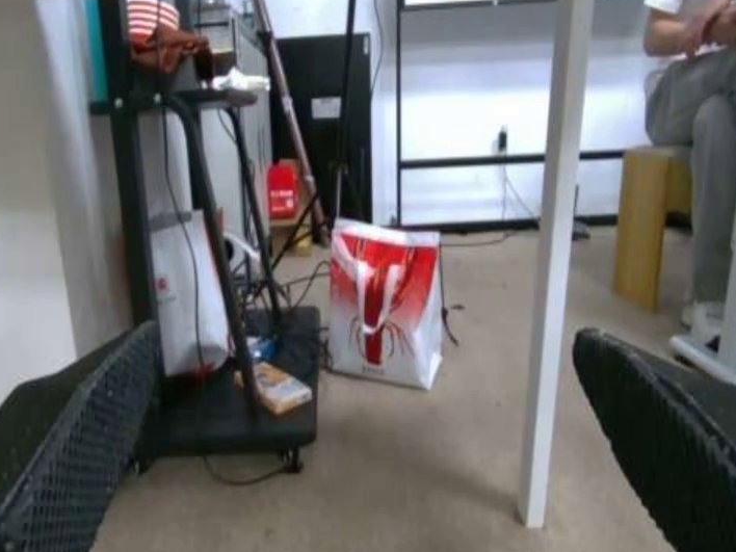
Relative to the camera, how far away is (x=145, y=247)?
0.96 m

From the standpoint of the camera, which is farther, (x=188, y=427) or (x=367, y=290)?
(x=367, y=290)

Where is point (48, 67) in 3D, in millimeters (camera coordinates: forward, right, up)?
(807, -531, 261)

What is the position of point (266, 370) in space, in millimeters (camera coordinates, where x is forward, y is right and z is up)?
(1162, -237, -167)

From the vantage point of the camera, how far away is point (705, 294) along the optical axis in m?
1.61

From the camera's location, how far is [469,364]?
146.0 cm

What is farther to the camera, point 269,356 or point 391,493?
point 269,356

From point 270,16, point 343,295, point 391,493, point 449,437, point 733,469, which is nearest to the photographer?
point 733,469

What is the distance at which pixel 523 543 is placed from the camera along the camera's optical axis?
83.9cm

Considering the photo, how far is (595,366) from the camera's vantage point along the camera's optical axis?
0.377ft

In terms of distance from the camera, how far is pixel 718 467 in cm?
8.1

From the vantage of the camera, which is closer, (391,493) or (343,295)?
(391,493)

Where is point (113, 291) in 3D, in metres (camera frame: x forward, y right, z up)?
(1.024, -0.536, -0.025)

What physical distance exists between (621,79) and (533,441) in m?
2.61

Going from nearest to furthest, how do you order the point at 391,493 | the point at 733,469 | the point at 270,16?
the point at 733,469
the point at 391,493
the point at 270,16

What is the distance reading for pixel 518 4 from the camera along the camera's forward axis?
9.265 feet

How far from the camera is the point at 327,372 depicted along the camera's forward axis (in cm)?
141.4

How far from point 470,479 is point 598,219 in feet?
8.01

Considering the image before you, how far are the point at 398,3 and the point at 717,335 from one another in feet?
5.37

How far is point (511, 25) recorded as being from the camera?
2.84 m

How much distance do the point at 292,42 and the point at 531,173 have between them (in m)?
1.43

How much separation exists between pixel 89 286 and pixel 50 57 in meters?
0.31

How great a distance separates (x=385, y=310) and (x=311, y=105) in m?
1.64
